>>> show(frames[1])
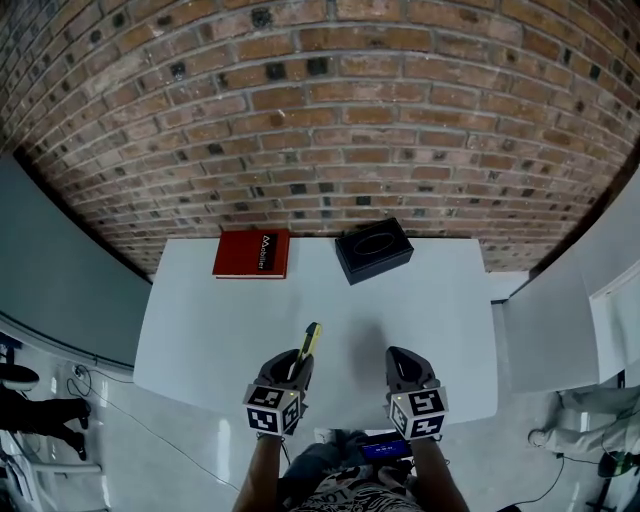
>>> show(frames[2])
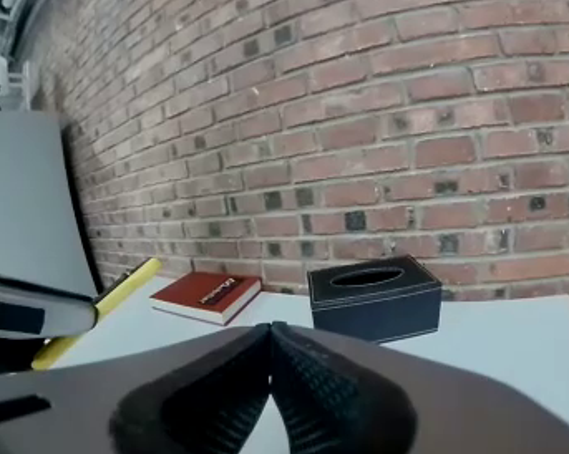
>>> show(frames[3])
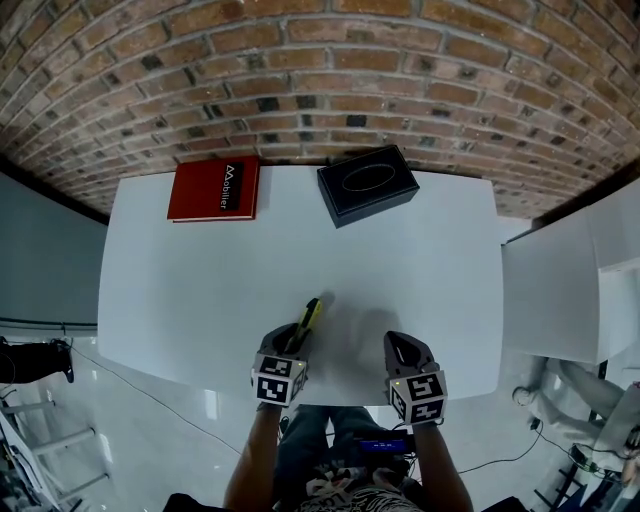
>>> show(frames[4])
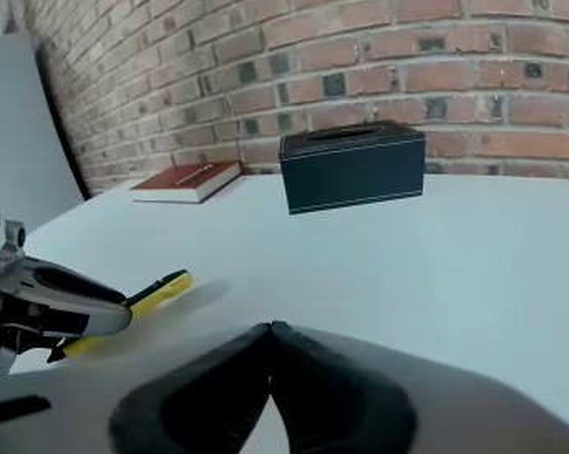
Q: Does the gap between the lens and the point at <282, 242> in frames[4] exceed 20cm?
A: Yes
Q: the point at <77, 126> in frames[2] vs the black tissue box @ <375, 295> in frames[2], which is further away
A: The point at <77, 126> in frames[2]
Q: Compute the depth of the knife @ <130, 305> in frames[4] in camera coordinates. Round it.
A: 21cm
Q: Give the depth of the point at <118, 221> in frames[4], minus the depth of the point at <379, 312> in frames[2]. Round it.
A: 13cm
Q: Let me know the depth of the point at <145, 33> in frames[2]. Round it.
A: 56cm
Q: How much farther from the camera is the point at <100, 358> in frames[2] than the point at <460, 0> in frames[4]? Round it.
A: 16cm
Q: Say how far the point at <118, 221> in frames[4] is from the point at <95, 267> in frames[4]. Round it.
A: 18cm
